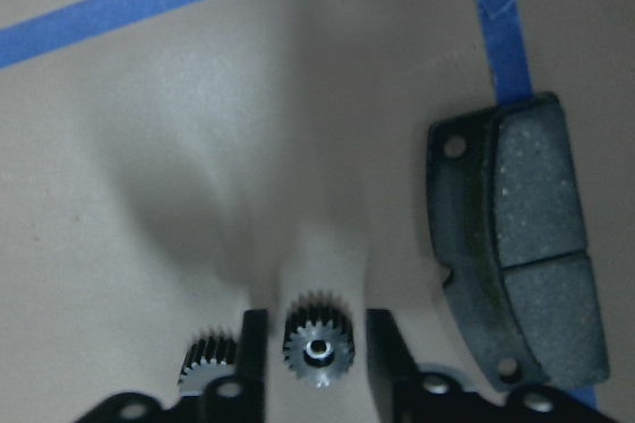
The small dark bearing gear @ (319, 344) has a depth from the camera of 6.2 in.
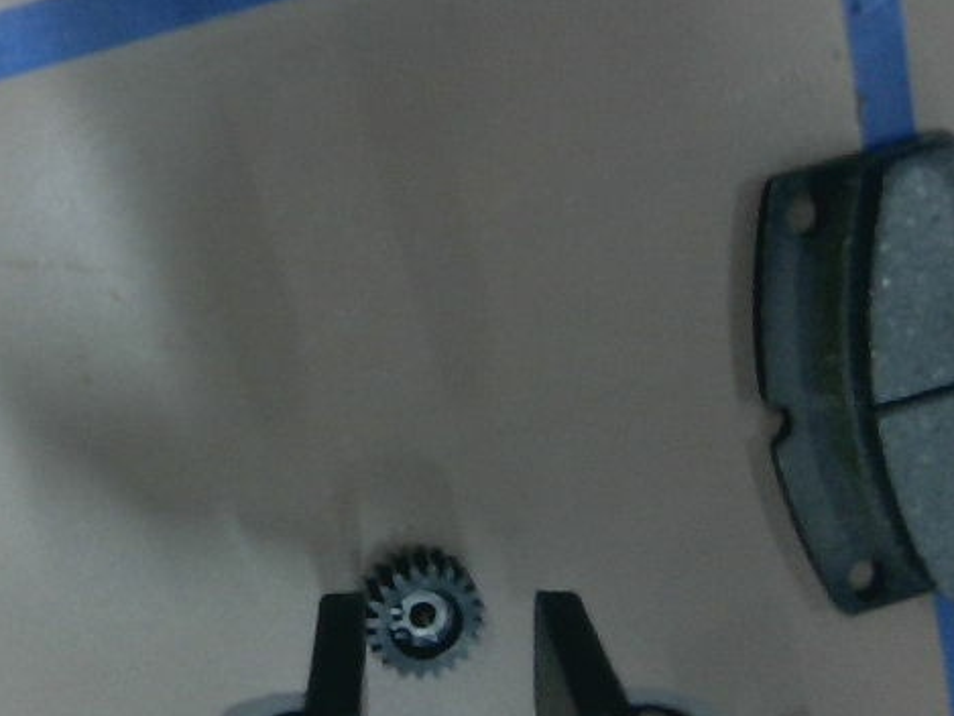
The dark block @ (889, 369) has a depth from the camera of 6.6 in.
